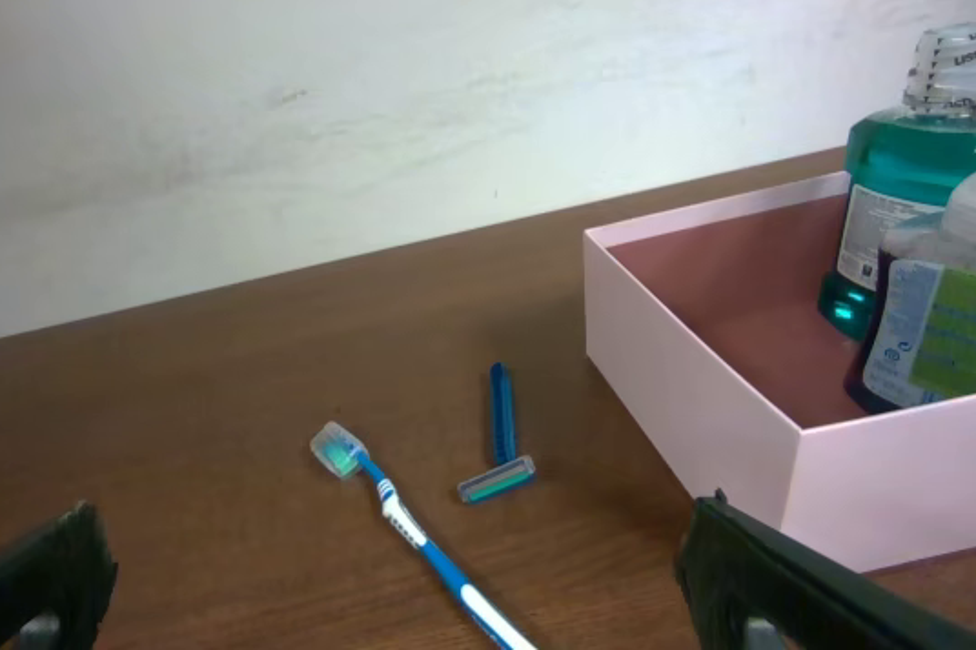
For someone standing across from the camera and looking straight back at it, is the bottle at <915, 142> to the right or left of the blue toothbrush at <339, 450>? left
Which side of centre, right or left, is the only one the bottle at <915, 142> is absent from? left
